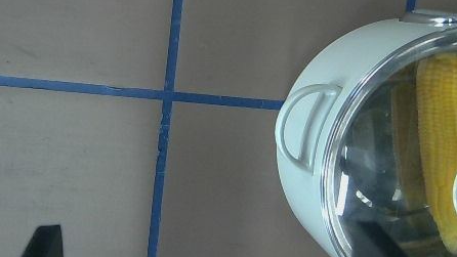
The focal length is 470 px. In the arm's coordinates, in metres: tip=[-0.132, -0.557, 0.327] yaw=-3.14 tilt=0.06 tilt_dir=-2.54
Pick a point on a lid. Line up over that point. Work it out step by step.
Lid: at (411, 131)
Spot straight below the gripper: (164, 96)
Gap right in the image ~ 0.239 m
Gap up in the image ~ -0.033 m
Image right, in the arm's axes = (cos(yaw), sin(yaw)) = (cos(-3.14), sin(-3.14)) = (-1.000, -0.002)
Image up, in the arm's axes = (-sin(yaw), cos(yaw)) = (0.002, -1.000)
Move = gap right * image right + gap up * image up = 0.239 * (-1.000, -0.002) + (-0.033) * (0.002, -1.000) = (-0.239, 0.033) m
New position = tip + move = (-0.132, -0.557) + (-0.239, 0.033) = (-0.371, -0.524) m
Length of the move = sqrt((-0.239)**2 + 0.033**2) = 0.241 m
Lined up already (within 0.02 m)? 0.241 >= 0.02, so no
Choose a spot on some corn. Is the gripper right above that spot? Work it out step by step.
Corn: at (447, 77)
Spot straight below the gripper: (164, 96)
Gap right in the image ~ 0.240 m
Gap up in the image ~ 0.026 m
Image right, in the arm's axes = (cos(yaw), sin(yaw)) = (cos(-3.14), sin(-3.14)) = (-1.000, -0.002)
Image up, in the arm's axes = (-sin(yaw), cos(yaw)) = (0.002, -1.000)
Move = gap right * image right + gap up * image up = 0.240 * (-1.000, -0.002) + 0.026 * (0.002, -1.000) = (-0.240, -0.026) m
New position = tip + move = (-0.132, -0.557) + (-0.240, -0.026) = (-0.372, -0.583) m
Length of the move = sqrt((-0.240)**2 + (-0.026)**2) = 0.241 m
Lined up (within 0.02 m)? 0.241 >= 0.02, so no
